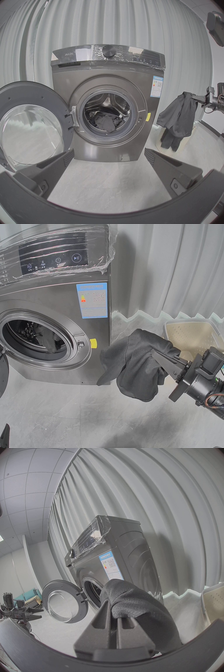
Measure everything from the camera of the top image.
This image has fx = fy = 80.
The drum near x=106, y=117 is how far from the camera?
It's 0.599 m away.
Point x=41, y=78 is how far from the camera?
It's 0.722 m away.
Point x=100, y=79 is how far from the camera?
It's 0.340 m away.
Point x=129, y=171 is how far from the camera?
It's 0.535 m away.
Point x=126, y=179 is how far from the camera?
It's 0.472 m away.
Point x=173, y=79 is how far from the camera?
It's 0.899 m away.
